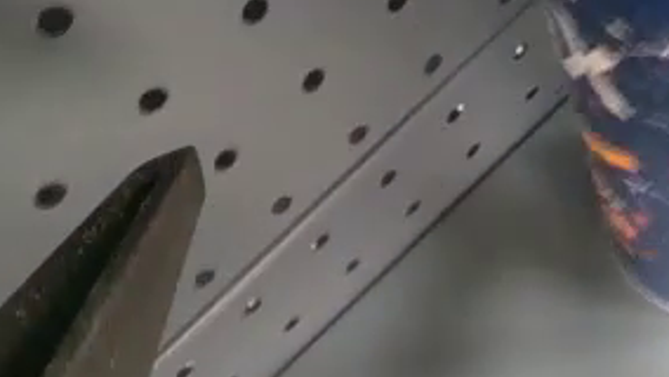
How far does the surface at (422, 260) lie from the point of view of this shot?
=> About 232 mm.
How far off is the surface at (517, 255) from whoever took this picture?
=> About 223 mm.
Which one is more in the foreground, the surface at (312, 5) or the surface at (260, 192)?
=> The surface at (312, 5).
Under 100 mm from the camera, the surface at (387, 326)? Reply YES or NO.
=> NO.
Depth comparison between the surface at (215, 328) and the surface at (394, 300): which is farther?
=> The surface at (394, 300).
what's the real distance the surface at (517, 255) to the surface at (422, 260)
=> About 29 mm.
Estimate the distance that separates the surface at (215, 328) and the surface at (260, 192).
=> About 43 mm.
